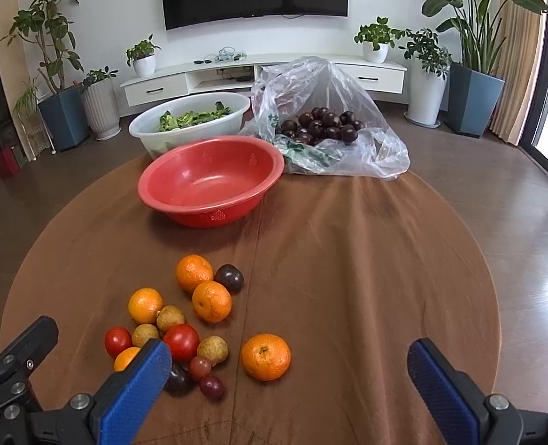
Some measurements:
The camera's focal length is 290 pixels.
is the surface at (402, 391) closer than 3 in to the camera no
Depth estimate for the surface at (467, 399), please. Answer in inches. Maybe 2.2 in.
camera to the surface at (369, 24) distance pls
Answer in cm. It's about 173.1 cm away.
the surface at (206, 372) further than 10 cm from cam yes
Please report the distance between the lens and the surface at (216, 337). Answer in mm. Somewhere near 224 mm.
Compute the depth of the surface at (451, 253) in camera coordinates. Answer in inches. 12.1 in from the camera.
